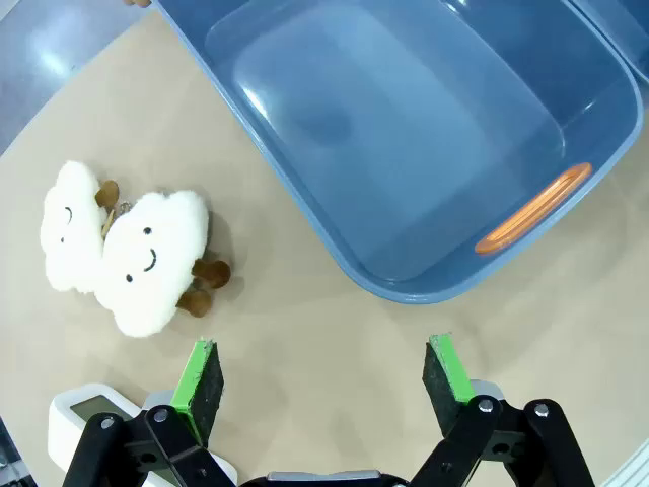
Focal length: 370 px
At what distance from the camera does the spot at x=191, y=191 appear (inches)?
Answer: About 9.2 inches
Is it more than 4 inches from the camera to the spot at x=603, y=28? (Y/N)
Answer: Y
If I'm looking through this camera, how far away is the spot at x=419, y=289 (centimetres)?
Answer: About 15.5 centimetres
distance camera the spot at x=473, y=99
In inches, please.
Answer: About 9.3 inches
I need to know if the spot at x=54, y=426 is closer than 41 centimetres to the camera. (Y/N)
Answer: Y
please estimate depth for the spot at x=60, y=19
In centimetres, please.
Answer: About 119.9 centimetres
